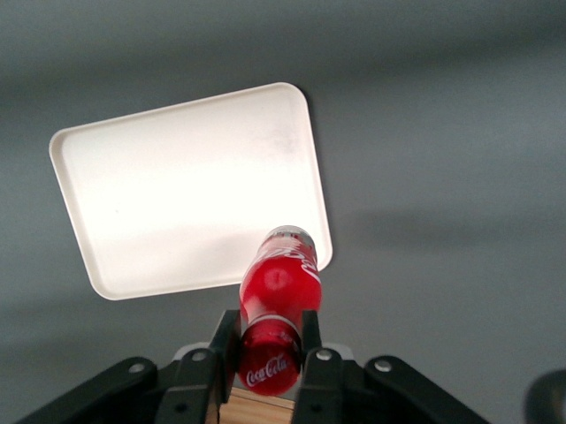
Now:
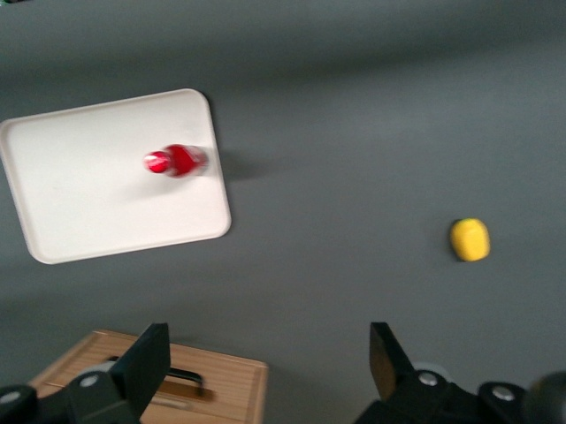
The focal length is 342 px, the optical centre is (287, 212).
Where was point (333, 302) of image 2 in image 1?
[458, 351]
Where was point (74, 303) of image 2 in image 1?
[142, 343]
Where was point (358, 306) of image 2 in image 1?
[491, 357]
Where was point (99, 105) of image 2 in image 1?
[168, 107]
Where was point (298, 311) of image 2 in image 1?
[412, 360]
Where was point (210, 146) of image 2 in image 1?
[309, 158]
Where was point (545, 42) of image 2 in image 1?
out of view
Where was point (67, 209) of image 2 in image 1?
[131, 235]
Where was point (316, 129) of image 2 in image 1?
[450, 132]
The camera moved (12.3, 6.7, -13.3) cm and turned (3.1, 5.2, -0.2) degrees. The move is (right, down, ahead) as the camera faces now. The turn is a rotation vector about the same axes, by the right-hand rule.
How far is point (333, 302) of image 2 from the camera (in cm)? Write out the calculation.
Match in image 1: (458, 351)
Lens distortion: small
Without the rotation = (458, 351) rotated by (-3.1, -5.2, 0.2) degrees = (424, 367)
Shift in x = 424 - 333 = 91 px
Pixels from centre = 424 - 287 = 137 px
Depth = (focal length × move right - pixels from centre × move ahead) / shift = (342 × 12.3 - 137 × (-13.3)) / 91 = (4206.6 - (-1822.1)) / 91 = 6028.7 / 91 = 66.2 cm
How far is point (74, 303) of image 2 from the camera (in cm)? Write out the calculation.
Match in image 1: (142, 343)
Lens distortion: small
Without the rotation = (142, 343) rotated by (-3.1, -5.2, 0.2) degrees = (99, 371)
Shift in y = 371 - 303 = 68 px
Pixels from centre = 371 - 212 = 159 px
Depth = (focal length × move down - pixels from centre × move ahead) / shift = (342 × 6.7 - 159 × (-13.3)) / 68 = (2291.4 - (-2114.7)) / 68 = 4406.1 / 68 = 64.8 cm
